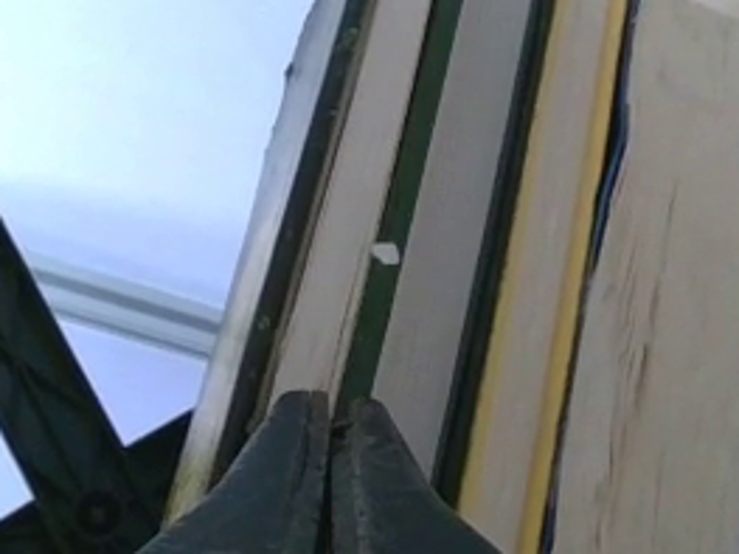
<question>Which one is farther, camera-wise: point (178, 97) or point (535, 527)?</question>
<answer>point (178, 97)</answer>
<question>Can you tell me whether point (110, 74) or point (670, 274) is closer to the camera?</question>
<answer>point (670, 274)</answer>
<question>Depth estimate for point (341, 130), please. Answer in inches.</question>
<answer>7.2 inches</answer>
<question>Camera-to-point (726, 170) range? Answer in inches.</question>
<answer>7.9 inches</answer>
